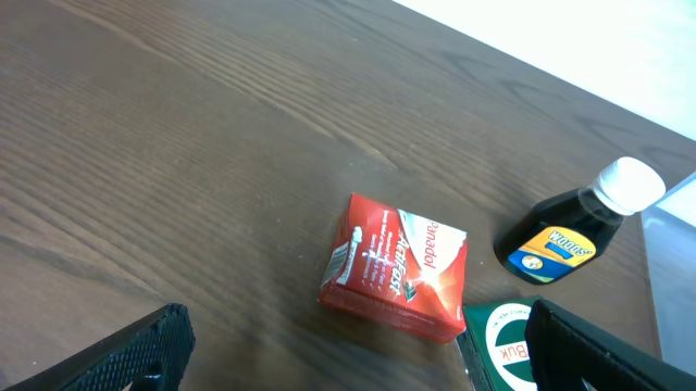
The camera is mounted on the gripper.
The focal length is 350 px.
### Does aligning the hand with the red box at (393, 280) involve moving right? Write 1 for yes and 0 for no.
1

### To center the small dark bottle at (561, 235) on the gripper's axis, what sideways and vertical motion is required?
right by 14.1 cm, then down by 5.4 cm

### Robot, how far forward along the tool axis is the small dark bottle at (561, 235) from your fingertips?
about 12.8 cm

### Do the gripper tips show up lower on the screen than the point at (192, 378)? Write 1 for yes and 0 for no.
0

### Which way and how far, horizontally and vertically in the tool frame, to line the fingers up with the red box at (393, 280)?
right by 2.5 cm, then down by 6.2 cm

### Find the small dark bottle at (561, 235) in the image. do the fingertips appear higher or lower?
lower

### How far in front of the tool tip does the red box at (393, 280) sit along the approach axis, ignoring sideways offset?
about 9.2 cm

